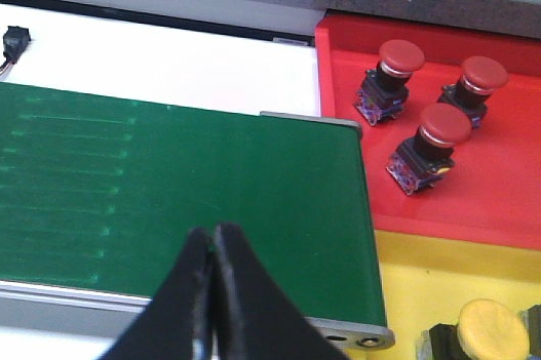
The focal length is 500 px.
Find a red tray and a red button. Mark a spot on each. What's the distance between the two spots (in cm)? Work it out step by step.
Red tray: pixel (487, 201), depth ≈ 42.9 cm
Red button: pixel (446, 124), depth ≈ 37.8 cm
Gap across the image ≈ 8.6 cm
Depth gap = 42.9 - 37.8 = 5.1 cm
Total distance = √(gap across the image² + depth gap²) = √(8.6² + 5.1²) = 10.0 cm
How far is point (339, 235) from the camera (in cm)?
32.0
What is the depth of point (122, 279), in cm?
28.6
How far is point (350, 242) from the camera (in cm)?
31.7
